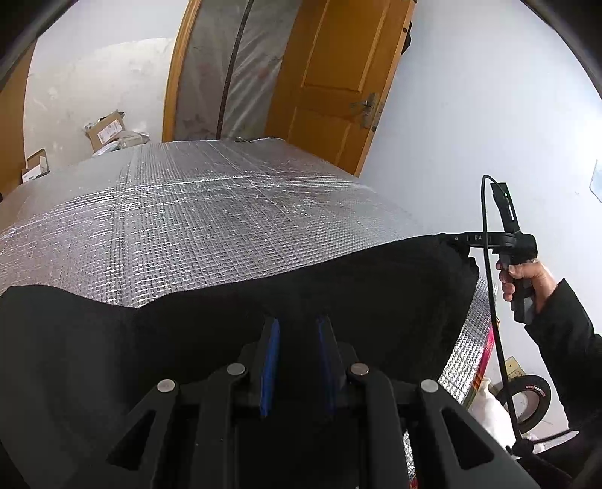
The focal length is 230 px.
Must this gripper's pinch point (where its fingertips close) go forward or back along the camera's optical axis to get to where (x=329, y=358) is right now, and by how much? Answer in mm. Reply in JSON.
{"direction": "back", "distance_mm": 46}

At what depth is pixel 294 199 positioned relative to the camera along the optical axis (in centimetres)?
33.4

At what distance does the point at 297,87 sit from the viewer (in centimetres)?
119.2

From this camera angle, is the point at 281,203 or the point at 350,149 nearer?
the point at 281,203

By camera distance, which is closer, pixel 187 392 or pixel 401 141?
pixel 187 392

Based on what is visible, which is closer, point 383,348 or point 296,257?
point 383,348

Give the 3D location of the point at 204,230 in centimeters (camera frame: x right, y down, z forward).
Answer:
(-10.0, -3.5, 23.0)

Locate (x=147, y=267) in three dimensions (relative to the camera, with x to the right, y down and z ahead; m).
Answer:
(-0.133, 0.003, 0.172)

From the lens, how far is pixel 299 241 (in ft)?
0.840

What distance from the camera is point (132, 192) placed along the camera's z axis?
10.12 inches

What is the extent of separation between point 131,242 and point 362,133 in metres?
1.032

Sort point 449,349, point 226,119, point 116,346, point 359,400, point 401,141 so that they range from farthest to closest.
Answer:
point 226,119 > point 401,141 > point 449,349 > point 116,346 > point 359,400

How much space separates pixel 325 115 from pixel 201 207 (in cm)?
111.9

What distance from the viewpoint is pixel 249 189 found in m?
0.330

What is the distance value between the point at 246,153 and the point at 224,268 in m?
0.388

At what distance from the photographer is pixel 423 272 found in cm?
24.7

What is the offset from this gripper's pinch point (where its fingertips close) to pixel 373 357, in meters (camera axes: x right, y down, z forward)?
(0.056, 0.035, 0.024)

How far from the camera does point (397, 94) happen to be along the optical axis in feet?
2.818

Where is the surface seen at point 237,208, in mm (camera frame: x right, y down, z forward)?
(-77, -70, 279)

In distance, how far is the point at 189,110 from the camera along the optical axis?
3.925 feet

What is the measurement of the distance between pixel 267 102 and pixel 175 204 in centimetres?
171.1

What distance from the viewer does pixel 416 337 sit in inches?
6.96

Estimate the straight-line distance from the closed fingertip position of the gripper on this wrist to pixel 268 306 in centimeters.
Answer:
4.2

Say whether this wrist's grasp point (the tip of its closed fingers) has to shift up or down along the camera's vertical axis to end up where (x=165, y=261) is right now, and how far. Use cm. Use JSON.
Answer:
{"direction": "up", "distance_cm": 3.7}

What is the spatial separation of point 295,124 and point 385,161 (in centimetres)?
64.8

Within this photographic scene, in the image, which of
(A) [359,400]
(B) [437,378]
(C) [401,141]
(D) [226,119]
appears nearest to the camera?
(A) [359,400]

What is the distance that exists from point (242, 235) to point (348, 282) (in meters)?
0.120
